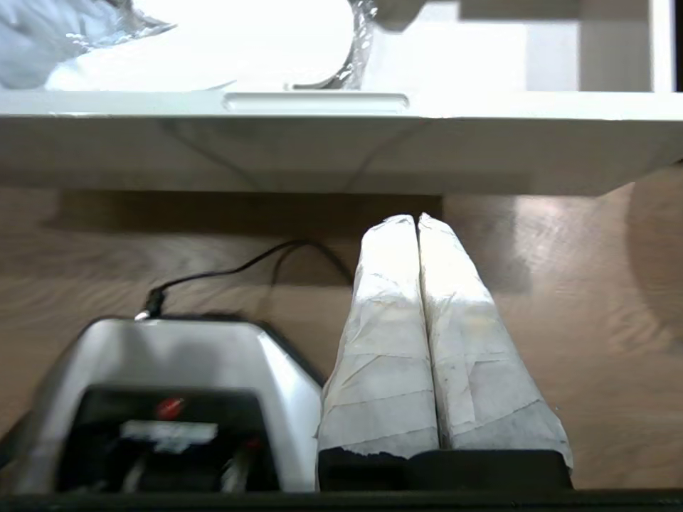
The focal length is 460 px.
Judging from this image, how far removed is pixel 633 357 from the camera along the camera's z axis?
2.603ft

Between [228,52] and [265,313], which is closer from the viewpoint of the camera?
[228,52]

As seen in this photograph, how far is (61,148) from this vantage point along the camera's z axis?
16.67 inches

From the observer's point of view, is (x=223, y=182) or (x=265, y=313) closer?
(x=223, y=182)

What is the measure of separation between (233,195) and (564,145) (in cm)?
71.6

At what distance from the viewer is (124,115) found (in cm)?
32.8

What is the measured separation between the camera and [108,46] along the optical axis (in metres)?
0.520

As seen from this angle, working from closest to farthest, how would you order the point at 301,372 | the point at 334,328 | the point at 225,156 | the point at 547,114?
1. the point at 547,114
2. the point at 225,156
3. the point at 301,372
4. the point at 334,328

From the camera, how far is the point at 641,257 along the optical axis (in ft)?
2.641

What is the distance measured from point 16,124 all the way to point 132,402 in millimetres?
434

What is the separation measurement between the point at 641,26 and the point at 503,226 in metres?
0.533

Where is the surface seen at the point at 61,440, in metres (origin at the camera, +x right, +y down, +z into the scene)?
(-0.395, 0.261, 0.673)

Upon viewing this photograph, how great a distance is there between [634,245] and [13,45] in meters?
0.961

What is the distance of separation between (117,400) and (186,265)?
32.7cm

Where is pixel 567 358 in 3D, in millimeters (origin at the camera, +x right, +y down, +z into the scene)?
(414, 187, 809)

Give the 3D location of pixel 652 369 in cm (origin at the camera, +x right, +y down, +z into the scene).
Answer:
(56.7, 20.7, 79.0)

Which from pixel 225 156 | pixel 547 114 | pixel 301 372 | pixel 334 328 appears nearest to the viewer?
pixel 547 114

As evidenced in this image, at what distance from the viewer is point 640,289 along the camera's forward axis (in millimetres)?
800

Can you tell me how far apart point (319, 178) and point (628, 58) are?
304 millimetres

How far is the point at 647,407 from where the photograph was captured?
78.6cm

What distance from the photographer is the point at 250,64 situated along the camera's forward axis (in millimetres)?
484

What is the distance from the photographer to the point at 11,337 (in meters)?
0.974
